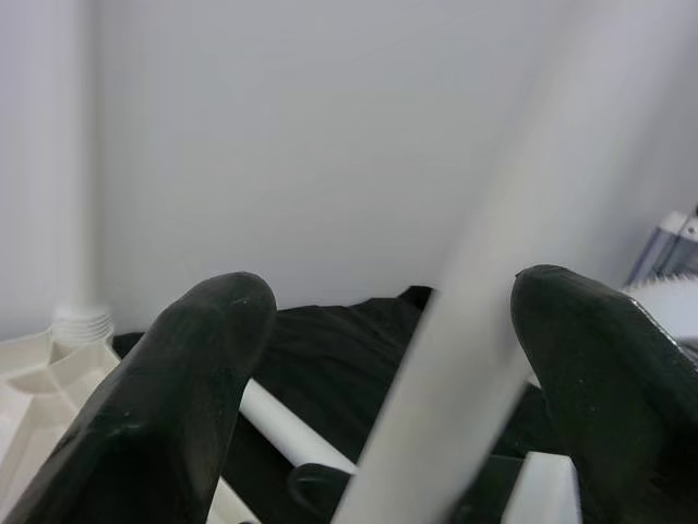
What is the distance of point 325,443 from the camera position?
0.378 meters

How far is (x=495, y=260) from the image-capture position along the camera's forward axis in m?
0.105

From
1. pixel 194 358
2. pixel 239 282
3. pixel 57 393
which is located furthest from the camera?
pixel 57 393

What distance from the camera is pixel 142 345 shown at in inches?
2.55

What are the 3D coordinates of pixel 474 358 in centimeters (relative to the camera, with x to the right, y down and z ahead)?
(2.9, 2.3, 10.6)

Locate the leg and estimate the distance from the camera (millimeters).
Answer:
[458, 329], 108 millimeters

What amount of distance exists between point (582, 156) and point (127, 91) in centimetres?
39.8

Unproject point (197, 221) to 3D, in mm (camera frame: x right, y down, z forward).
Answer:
(-168, -42, 477)

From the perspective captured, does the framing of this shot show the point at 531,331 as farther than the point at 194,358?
Yes

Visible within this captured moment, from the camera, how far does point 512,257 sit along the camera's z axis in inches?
4.07

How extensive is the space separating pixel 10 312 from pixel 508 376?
443 millimetres

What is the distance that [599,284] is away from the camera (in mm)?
78

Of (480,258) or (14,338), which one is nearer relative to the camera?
(480,258)

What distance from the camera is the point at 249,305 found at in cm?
8.6

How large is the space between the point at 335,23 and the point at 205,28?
0.475 ft

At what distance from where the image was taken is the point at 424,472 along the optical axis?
0.374 feet

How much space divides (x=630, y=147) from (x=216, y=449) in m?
0.104

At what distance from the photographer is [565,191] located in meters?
0.100
